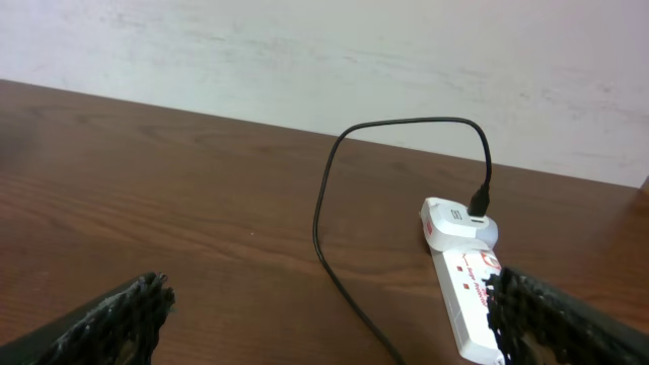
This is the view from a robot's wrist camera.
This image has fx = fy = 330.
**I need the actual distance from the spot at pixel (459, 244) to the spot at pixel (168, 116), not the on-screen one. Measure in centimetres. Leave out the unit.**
52.3

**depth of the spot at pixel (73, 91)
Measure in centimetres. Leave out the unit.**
62.4

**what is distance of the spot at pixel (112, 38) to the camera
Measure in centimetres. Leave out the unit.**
56.6

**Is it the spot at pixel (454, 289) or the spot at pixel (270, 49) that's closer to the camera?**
spot at pixel (454, 289)

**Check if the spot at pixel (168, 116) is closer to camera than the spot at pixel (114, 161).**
no

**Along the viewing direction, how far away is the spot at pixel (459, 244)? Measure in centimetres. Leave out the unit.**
33.3

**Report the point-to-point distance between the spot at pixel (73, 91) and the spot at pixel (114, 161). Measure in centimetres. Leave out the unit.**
30.1

